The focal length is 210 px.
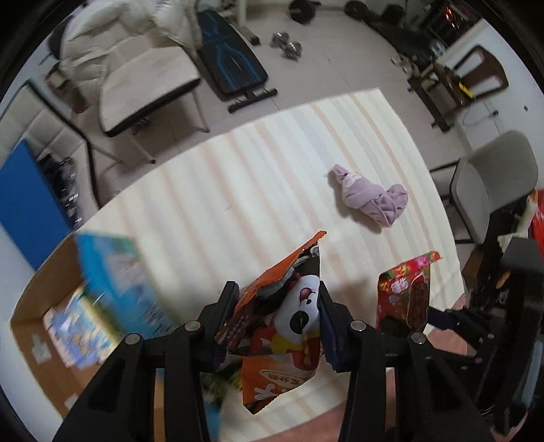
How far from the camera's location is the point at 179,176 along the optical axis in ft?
0.806

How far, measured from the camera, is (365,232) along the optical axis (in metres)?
0.272

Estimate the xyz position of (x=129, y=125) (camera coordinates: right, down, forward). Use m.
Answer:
(-0.545, -0.397, 0.568)

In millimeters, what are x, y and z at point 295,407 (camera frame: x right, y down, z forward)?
(36, 282, 243)

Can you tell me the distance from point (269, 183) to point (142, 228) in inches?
7.05

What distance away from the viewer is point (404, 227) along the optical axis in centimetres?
28.2

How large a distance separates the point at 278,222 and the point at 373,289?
17.0 cm

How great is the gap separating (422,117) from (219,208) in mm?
1814

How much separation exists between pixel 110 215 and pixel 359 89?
1542 millimetres

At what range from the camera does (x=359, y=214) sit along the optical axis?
27.2 centimetres

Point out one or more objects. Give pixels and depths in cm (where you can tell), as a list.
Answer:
- brown cardboard box (40, 306)
- cream striped worktop (237, 190): 25.5 cm
- crumpled lilac fleece cloth (371, 199): 23.3 cm

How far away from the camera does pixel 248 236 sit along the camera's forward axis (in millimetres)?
253

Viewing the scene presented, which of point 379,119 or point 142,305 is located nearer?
point 142,305

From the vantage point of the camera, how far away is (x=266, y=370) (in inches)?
3.34

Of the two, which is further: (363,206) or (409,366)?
(363,206)

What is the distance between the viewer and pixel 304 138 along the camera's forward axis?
10.61 inches

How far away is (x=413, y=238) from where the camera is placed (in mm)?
284

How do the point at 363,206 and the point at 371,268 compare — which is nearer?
the point at 363,206
